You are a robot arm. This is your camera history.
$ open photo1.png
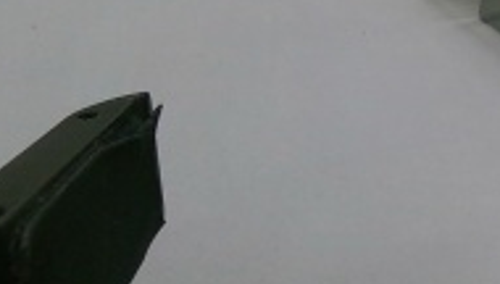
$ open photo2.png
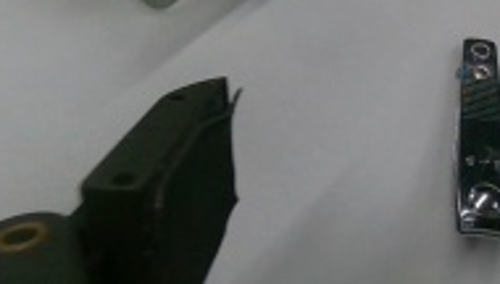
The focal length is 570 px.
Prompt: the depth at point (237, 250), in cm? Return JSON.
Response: {"result_cm": 13.0}

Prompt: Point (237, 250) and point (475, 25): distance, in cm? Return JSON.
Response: {"result_cm": 8.9}

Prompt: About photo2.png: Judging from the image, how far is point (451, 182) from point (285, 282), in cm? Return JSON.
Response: {"result_cm": 4.5}

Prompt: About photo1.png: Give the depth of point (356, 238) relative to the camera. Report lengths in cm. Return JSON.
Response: {"result_cm": 18.1}

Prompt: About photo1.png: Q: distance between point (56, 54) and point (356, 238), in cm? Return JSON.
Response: {"result_cm": 17.6}

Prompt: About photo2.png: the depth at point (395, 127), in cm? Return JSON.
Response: {"result_cm": 13.9}

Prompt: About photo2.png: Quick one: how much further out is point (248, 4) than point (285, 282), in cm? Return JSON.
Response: {"result_cm": 4.1}

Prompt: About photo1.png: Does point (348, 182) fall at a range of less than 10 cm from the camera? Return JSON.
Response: {"result": false}

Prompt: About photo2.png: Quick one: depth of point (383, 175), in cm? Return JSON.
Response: {"result_cm": 13.4}

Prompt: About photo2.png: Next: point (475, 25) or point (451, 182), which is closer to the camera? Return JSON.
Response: {"result": "point (451, 182)"}

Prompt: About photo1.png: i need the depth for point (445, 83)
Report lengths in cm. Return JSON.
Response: {"result_cm": 24.3}

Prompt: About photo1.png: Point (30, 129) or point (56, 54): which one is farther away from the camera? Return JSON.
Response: {"result": "point (56, 54)"}

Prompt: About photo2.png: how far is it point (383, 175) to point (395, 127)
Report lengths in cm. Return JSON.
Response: {"result_cm": 1.4}

